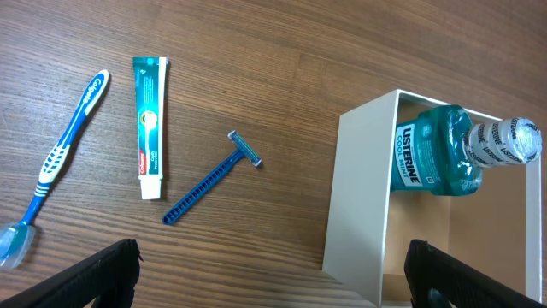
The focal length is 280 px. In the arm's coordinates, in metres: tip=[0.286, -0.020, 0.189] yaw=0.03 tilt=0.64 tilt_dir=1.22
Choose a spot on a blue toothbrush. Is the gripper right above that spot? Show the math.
Blue toothbrush: at (18, 233)
Going straight down, the gripper lands at: (219, 211)
Error right in the image ≈ -0.166 m
Error up in the image ≈ -0.016 m
Image right, in the arm's axes = (cos(yaw), sin(yaw)) = (cos(0.03), sin(0.03)) = (1.000, 0.030)
Image up, in the arm's axes = (-sin(yaw), cos(yaw)) = (-0.030, 1.000)
Move = error right × image right + error up × image up = -0.166 × (1.000, 0.030) + (-0.016) × (-0.030, 1.000) = (-0.166, -0.021) m
New position = tip + move = (0.286, -0.020) + (-0.166, -0.021) = (0.120, -0.041) m
Distance to move = √((-0.166)² + (-0.021)²) = 0.167 m
Lined up (within 0.02 m)? 0.167 ≥ 0.02, so no
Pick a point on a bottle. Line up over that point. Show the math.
Bottle: at (445, 150)
Going straight down, the gripper lands at: (219, 211)
Error right in the image ≈ 0.164 m
Error up in the image ≈ 0.055 m
Image right, in the arm's axes = (cos(yaw), sin(yaw)) = (cos(0.03), sin(0.03)) = (1.000, 0.030)
Image up, in the arm's axes = (-sin(yaw), cos(yaw)) = (-0.030, 1.000)
Move = error right × image right + error up × image up = 0.164 × (1.000, 0.030) + 0.055 × (-0.030, 1.000) = (0.162, 0.060) m
New position = tip + move = (0.286, -0.020) + (0.162, 0.060) = (0.448, 0.040) m
Distance to move = √(0.162² + 0.060²) = 0.173 m
Lined up before the move (within 0.02 m)? 0.173 ≥ 0.02, so no
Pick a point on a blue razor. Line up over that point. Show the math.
Blue razor: at (244, 152)
Going straight down, the gripper lands at: (219, 211)
Error right in the image ≈ 0.022 m
Error up in the image ≈ 0.061 m
Image right, in the arm's axes = (cos(yaw), sin(yaw)) = (cos(0.03), sin(0.03)) = (1.000, 0.030)
Image up, in the arm's axes = (-sin(yaw), cos(yaw)) = (-0.030, 1.000)
Move = error right × image right + error up × image up = 0.022 × (1.000, 0.030) + 0.061 × (-0.030, 1.000) = (0.020, 0.062) m
New position = tip + move = (0.286, -0.020) + (0.020, 0.062) = (0.306, 0.042) m
Distance to move = √(0.020² + 0.062²) = 0.065 m
Lined up before the move (within 0.02 m)? 0.065 ≥ 0.02, so no
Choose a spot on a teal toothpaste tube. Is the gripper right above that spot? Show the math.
Teal toothpaste tube: at (149, 65)
Going straight down, the gripper lands at: (219, 211)
Error right in the image ≈ -0.076 m
Error up in the image ≈ 0.145 m
Image right, in the arm's axes = (cos(yaw), sin(yaw)) = (cos(0.03), sin(0.03)) = (1.000, 0.030)
Image up, in the arm's axes = (-sin(yaw), cos(yaw)) = (-0.030, 1.000)
Move = error right × image right + error up × image up = -0.076 × (1.000, 0.030) + 0.145 × (-0.030, 1.000) = (-0.080, 0.143) m
New position = tip + move = (0.286, -0.020) + (-0.080, 0.143) = (0.206, 0.123) m
Distance to move = √((-0.080)² + 0.143²) = 0.164 m
Lined up (within 0.02 m)? 0.164 ≥ 0.02, so no
